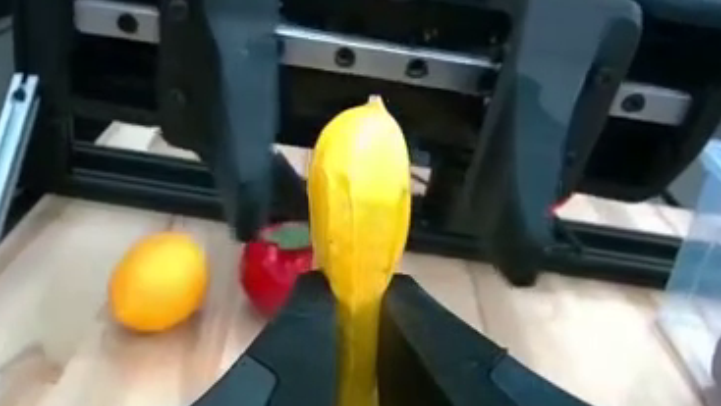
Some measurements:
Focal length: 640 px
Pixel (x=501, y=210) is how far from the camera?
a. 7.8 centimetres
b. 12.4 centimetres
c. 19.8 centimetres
b.
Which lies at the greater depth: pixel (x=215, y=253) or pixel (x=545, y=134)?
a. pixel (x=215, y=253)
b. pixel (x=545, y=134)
a.
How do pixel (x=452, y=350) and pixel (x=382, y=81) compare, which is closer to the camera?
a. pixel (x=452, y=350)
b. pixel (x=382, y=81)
a.
